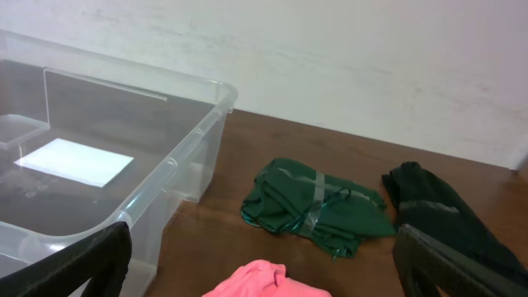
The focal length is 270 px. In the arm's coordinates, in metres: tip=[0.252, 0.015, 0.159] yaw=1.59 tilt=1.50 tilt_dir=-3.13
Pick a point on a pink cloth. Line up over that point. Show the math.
Pink cloth: pixel (259, 280)
Where the gripper would land: below the image
Error right in the image ≈ 0.015 m
Error up in the image ≈ 0.082 m
Image right, in the arm's axes = (cos(yaw), sin(yaw)) = (cos(1.59), sin(1.59)) = (-0.019, 1.000)
Image up, in the arm's axes = (-sin(yaw), cos(yaw)) = (-1.000, -0.019)
Move = error right × image right + error up × image up = 0.015 × (-0.019, 1.000) + 0.082 × (-1.000, -0.019) = (-0.082, 0.013) m
New position = tip + move = (0.252, 0.015) + (-0.082, 0.013) = (0.170, 0.028) m
Length of the move = √((-0.082)² + 0.013²) = 0.083 m
Lined up already (within 0.02 m)? 0.083 ≥ 0.02, so no
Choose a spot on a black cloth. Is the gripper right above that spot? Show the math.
Black cloth: pixel (431, 207)
Where the gripper would land: below the image
Error right in the image ≈ 0.253 m
Error up in the image ≈ 0.219 m
Image right, in the arm's axes = (cos(yaw), sin(yaw)) = (cos(1.59), sin(1.59)) = (-0.019, 1.000)
Image up, in the arm's axes = (-sin(yaw), cos(yaw)) = (-1.000, -0.019)
Move = error right × image right + error up × image up = 0.253 × (-0.019, 1.000) + 0.219 × (-1.000, -0.019) = (-0.224, 0.249) m
New position = tip + move = (0.252, 0.015) + (-0.224, 0.249) = (0.028, 0.264) m
Length of the move = √((-0.224)² + 0.249²) = 0.335 m
Lined up (within 0.02 m)? 0.335 ≥ 0.02, so no
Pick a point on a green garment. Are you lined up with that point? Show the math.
Green garment: pixel (277, 205)
Where the gripper would land: below the image
Error right in the image ≈ 0.033 m
Error up in the image ≈ 0.178 m
Image right, in the arm's axes = (cos(yaw), sin(yaw)) = (cos(1.59), sin(1.59)) = (-0.019, 1.000)
Image up, in the arm's axes = (-sin(yaw), cos(yaw)) = (-1.000, -0.019)
Move = error right × image right + error up × image up = 0.033 × (-0.019, 1.000) + 0.178 × (-1.000, -0.019) = (-0.179, 0.030) m
New position = tip + move = (0.252, 0.015) + (-0.179, 0.030) = (0.073, 0.045) m
Length of the move = √((-0.179)² + 0.030²) = 0.181 m
Lined up (within 0.02 m)? 0.181 ≥ 0.02, so no
